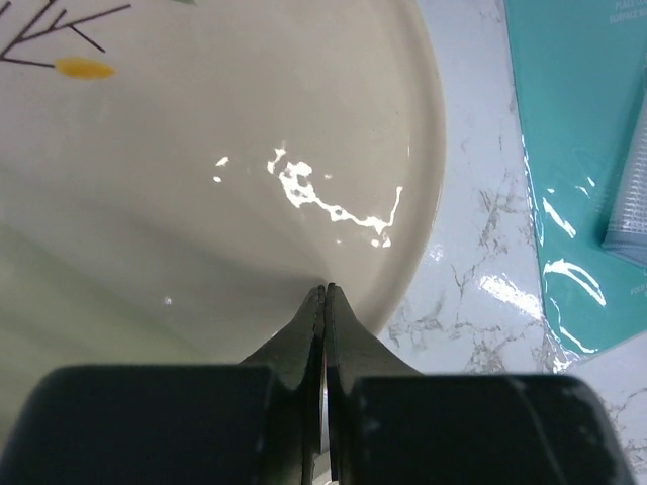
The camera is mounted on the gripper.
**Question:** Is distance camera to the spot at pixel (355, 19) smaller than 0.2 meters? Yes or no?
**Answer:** yes

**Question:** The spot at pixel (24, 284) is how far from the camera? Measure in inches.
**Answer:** about 5.0 inches

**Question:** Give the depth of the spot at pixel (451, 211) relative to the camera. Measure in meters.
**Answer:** about 0.173 meters

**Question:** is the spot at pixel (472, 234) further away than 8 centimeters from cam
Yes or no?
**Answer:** yes

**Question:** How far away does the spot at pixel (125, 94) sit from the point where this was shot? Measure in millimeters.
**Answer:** about 128 millimeters

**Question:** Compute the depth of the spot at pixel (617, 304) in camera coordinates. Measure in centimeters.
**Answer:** about 21.2 centimeters

